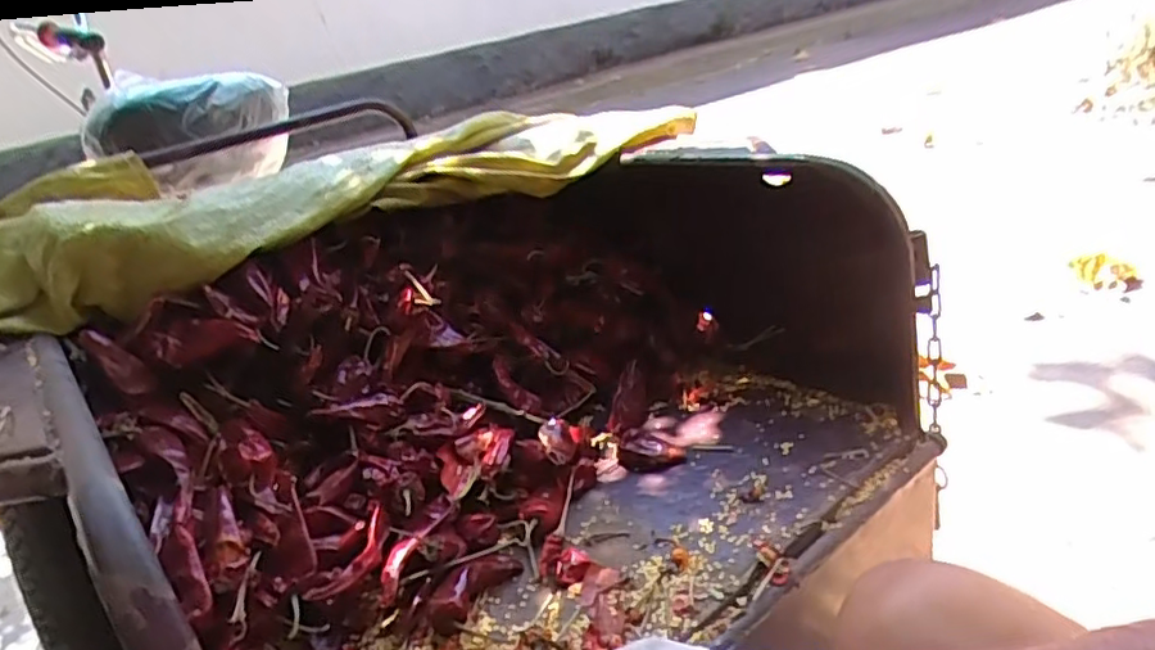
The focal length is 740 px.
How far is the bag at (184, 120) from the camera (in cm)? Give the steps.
Endpoints: (80, 136), (288, 136)
Physical size ~ 28.1 cm
Apparent size = 288 - 80 = 208 px
Depth = focal length * physical size / apparent size = 740 * 28.1 / 208 = 100.0 cm
